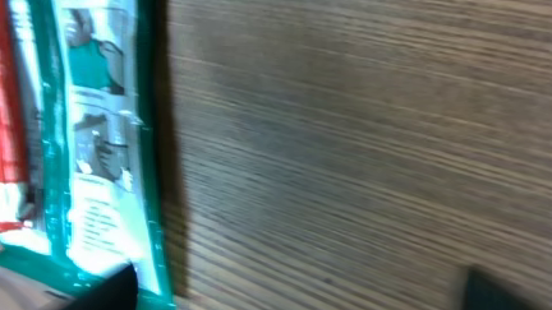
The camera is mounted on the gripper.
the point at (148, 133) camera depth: 202 millimeters
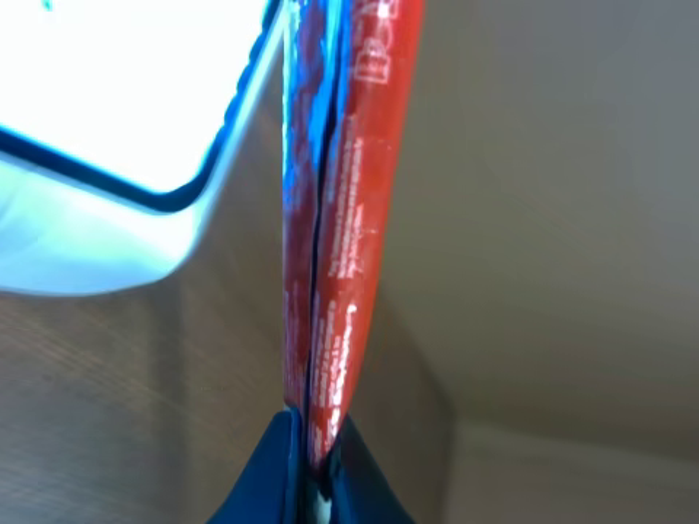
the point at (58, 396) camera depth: 155 millimeters
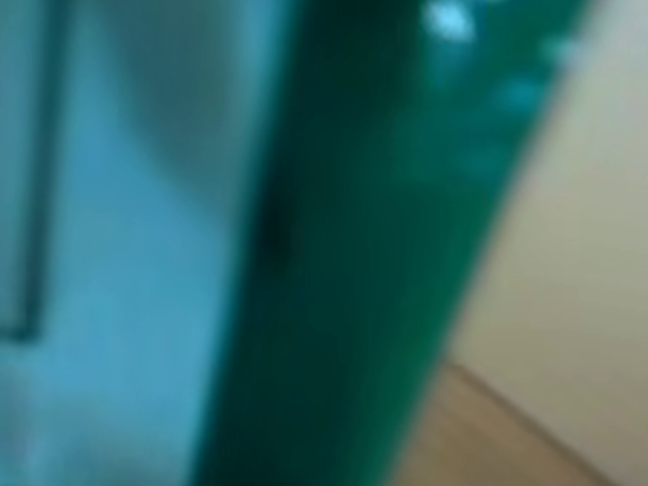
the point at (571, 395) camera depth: 507 millimeters
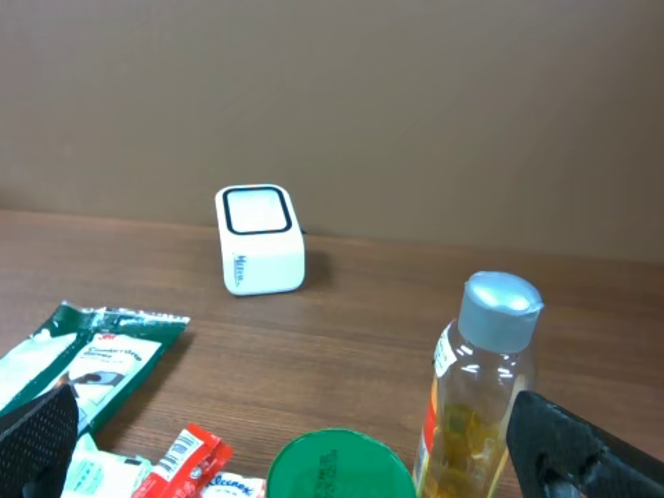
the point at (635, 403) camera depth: 373 millimeters
